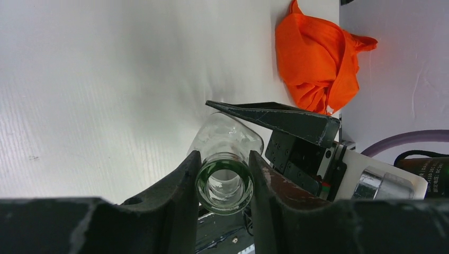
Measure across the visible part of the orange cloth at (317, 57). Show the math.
True size ~ 15.6 cm
Edges: (295, 102), (334, 24)
Size in the image = sqrt((334 - 295)**2 + (102 - 24)**2) = 87 px
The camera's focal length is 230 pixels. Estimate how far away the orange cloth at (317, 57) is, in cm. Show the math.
Distance from the camera = focal length * true size / size in the image = 230 * 15.6 / 87 = 41.2 cm
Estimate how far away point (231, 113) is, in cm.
20.7
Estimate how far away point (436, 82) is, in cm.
47.5
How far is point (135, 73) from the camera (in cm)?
30.5
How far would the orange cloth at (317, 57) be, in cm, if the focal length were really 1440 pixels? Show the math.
Distance from the camera = focal length * true size / size in the image = 1440 * 15.6 / 87 = 258.2 cm
